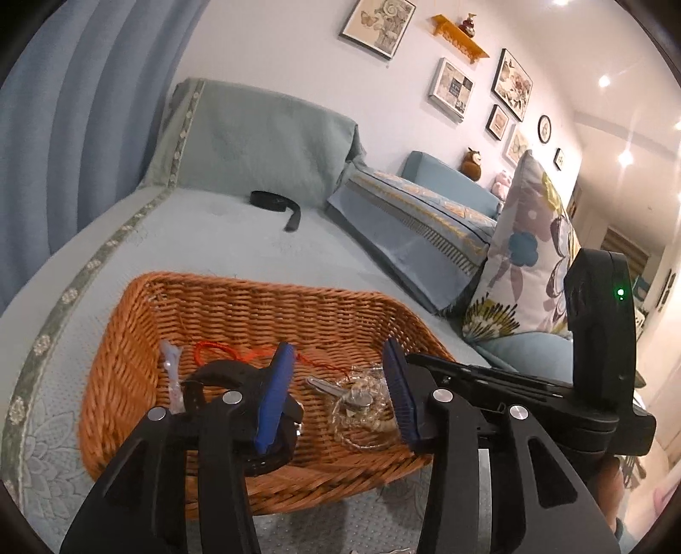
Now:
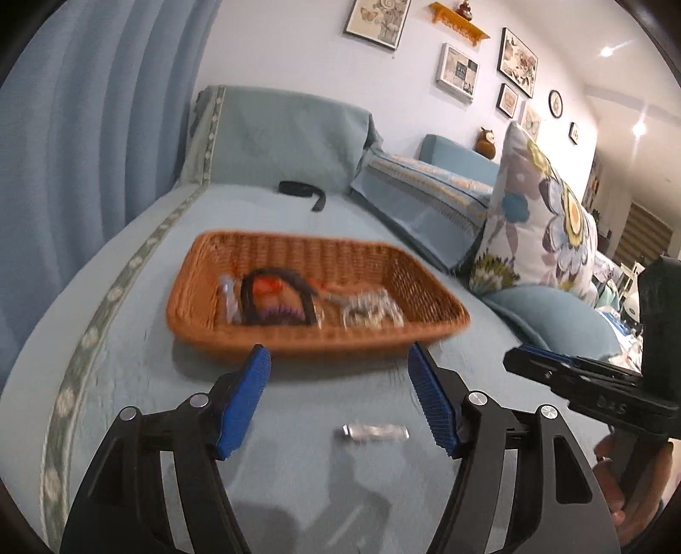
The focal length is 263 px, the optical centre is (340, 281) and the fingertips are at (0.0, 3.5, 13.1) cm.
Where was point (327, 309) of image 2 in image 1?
[308, 397]
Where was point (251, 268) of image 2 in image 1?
[204, 328]
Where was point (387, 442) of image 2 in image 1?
out of view
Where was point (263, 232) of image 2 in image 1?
[221, 277]
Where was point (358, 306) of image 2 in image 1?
[351, 399]
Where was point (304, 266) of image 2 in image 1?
[275, 325]
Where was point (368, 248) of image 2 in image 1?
[359, 300]
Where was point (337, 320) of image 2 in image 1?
[323, 418]
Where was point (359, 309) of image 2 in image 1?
[352, 403]
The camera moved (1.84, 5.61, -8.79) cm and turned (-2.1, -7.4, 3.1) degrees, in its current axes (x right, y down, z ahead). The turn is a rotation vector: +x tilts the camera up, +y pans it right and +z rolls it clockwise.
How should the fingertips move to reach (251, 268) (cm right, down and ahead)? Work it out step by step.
In image 1: (204, 328)
Lens distortion: too large to triangulate
Estimated depth ≈ 32.2 cm
Right of the camera ≈ -11.3 cm
Down from the camera ≈ -1.7 cm
From the fingertips = (right, down, depth) - fingertips = (-11.3, -1.7, 32.2) - (0.0, 3.5, 13.1) = (-11.3, -5.2, 19.1) cm
Would the fingertips close on that exact spot? no
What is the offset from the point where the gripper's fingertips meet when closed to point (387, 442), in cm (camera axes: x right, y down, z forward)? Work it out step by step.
In image 1: out of view, so can't triangulate
Estimated depth ≈ 18.0 cm
Right of the camera ≈ 3.8 cm
Down from the camera ≈ 12.9 cm
From the fingertips = (right, down, depth) - fingertips = (3.8, 12.9, 18.0) - (0.0, 3.5, 13.1) = (3.8, 9.4, 4.9) cm
Would the fingertips close on that exact spot? no
